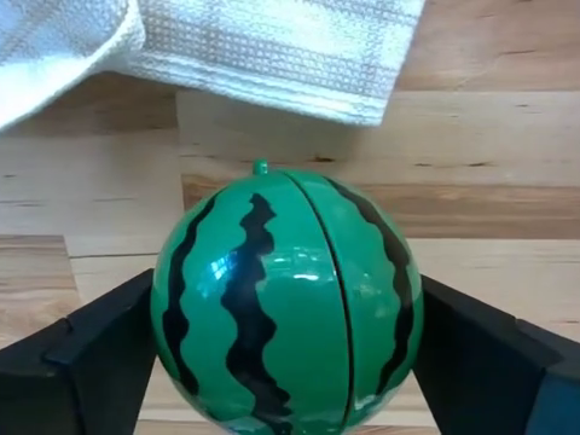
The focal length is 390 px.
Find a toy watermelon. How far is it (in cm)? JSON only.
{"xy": [286, 294], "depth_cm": 6.8}
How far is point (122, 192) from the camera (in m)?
0.116
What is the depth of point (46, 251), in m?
0.126
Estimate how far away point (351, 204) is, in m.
0.079
